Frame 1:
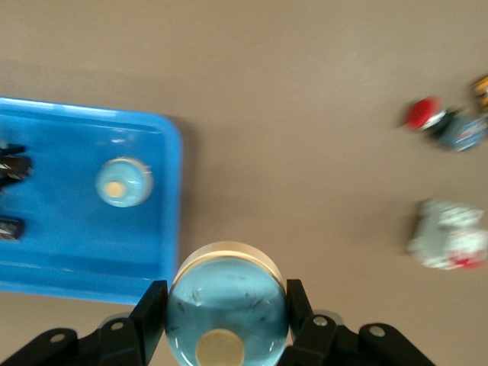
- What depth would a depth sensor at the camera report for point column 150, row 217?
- 407 mm.
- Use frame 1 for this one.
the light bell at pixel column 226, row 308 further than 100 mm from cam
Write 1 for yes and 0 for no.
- 1
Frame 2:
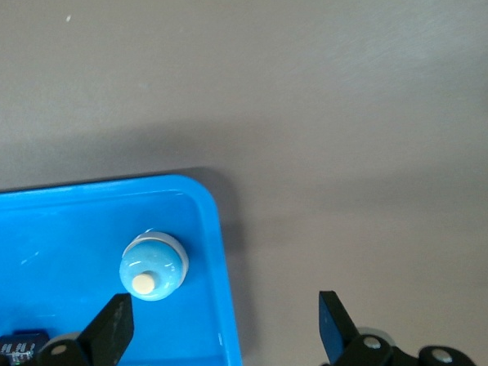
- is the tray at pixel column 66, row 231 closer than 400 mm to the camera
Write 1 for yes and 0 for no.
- 1
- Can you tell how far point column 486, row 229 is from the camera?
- 290 mm.
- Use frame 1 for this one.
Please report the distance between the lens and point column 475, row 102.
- 357 mm.
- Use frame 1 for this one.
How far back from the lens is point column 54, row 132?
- 379 mm.
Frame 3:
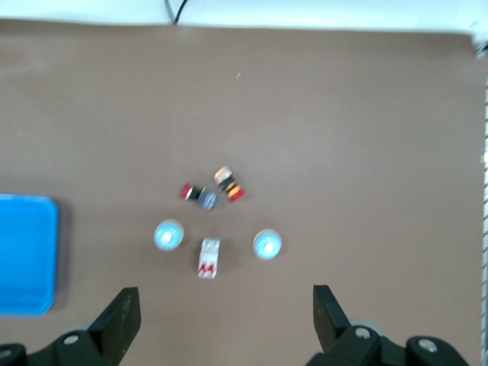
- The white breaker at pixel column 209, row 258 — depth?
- 628 mm.
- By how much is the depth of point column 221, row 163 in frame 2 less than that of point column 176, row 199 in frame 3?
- 392 mm.
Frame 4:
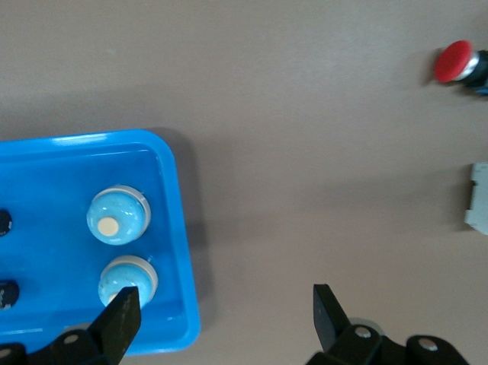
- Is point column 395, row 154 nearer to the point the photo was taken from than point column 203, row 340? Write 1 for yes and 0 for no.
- 1
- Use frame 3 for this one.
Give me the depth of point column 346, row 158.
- 698 mm.
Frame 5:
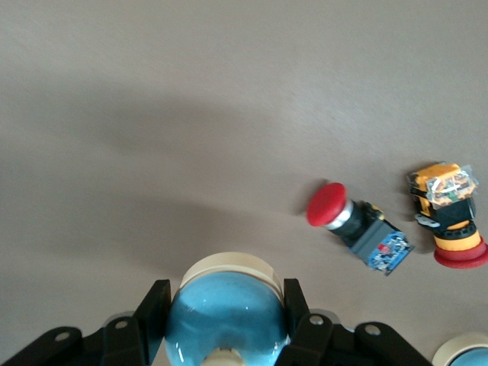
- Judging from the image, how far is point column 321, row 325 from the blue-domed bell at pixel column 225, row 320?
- 41 mm.
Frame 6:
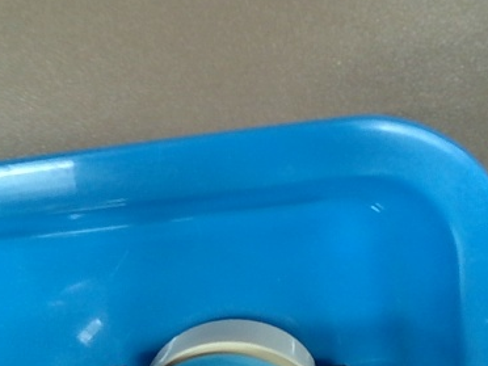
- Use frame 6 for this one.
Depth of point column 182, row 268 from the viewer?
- 156 mm.
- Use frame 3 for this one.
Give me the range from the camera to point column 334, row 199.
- 699 mm.
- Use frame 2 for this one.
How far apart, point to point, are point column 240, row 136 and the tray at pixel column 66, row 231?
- 203 mm.
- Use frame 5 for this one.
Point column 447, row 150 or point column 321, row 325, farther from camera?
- Point column 447, row 150.
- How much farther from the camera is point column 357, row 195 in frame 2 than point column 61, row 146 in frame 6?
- 135 mm.
